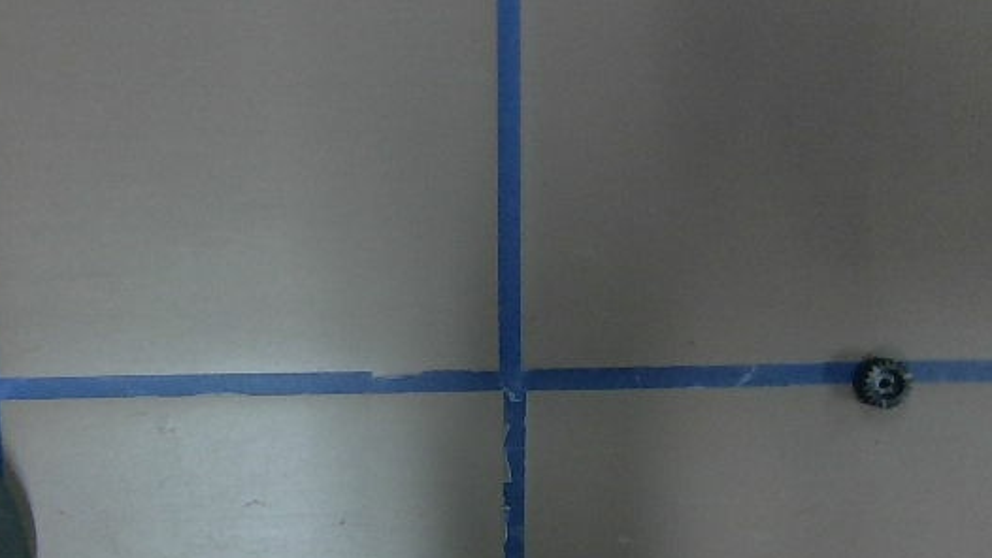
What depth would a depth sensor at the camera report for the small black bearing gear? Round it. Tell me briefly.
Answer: Depth: 38 cm.
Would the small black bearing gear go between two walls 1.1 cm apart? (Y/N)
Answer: N
